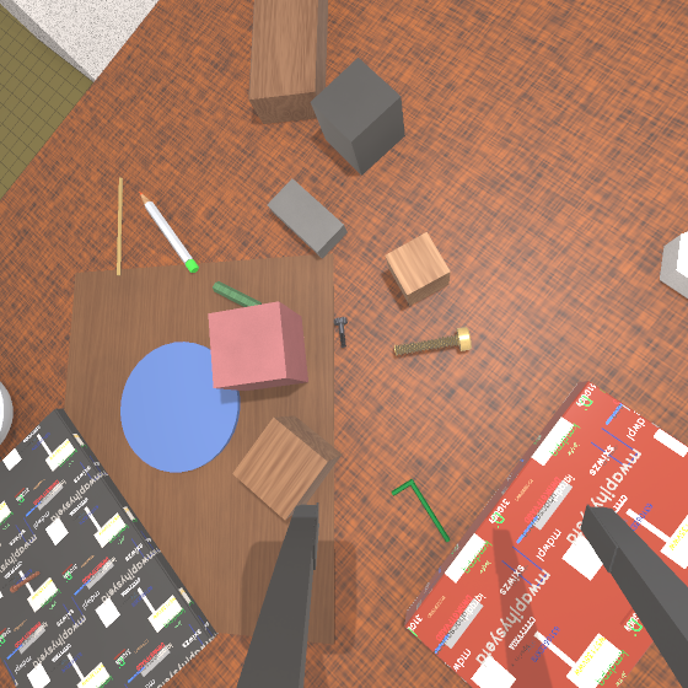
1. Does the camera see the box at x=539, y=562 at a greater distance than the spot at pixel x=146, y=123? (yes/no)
No
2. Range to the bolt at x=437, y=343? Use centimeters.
It's 29.0 cm away.
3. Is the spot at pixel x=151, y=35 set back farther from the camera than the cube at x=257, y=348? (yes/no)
Yes
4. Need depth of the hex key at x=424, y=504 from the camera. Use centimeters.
Somewhere near 28.5 cm.
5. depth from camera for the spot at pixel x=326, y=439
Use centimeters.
30.5 cm or so.
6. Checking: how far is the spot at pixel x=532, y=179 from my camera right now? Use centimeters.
The depth is 30.3 cm.
